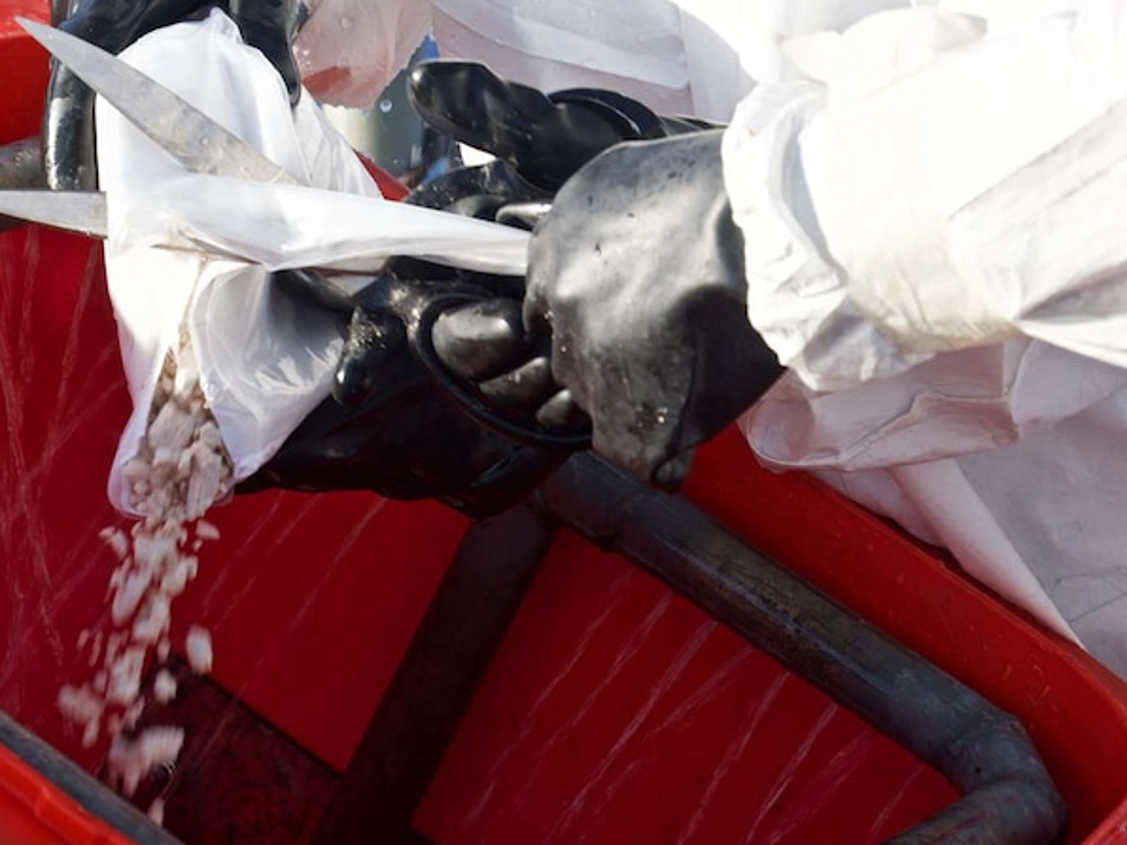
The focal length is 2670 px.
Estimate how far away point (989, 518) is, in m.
1.13
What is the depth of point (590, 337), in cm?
94.4
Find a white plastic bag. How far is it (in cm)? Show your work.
Pixel: (256, 237)
Edges: (229, 21), (248, 475)
Apparent size = √((248 − 229)² + (475 − 21)²) = 454 px
Actual size ≈ 17.6 cm
Depth = focal length × actual size / apparent size = 2670 × 17.6 / 454 = 103.5 cm
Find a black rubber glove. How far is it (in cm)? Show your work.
Pixel: (634, 309)
Edges: (611, 456), (657, 142)
Apparent size = √((657 − 611)² + (456 − 142)²) = 317 px
Actual size ≈ 11.1 cm
Depth = focal length × actual size / apparent size = 2670 × 11.1 / 317 = 93.5 cm
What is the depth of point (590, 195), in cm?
94.9
